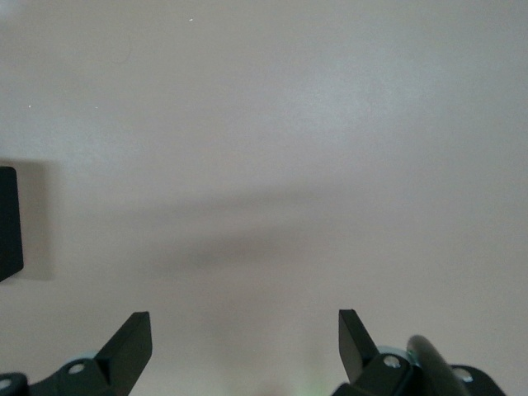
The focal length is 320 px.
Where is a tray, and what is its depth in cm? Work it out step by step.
Location: (7, 223)
Endpoints: (11, 167), (11, 275)
Span in the image = 275 - 167 = 108 px
True span ~ 21.9 cm
Distance from the camera = focal length * true span / span in the image = 320 * 21.9 / 108 = 64.9 cm
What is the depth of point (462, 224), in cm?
56.8
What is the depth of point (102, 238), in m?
0.649
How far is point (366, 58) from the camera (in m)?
0.538
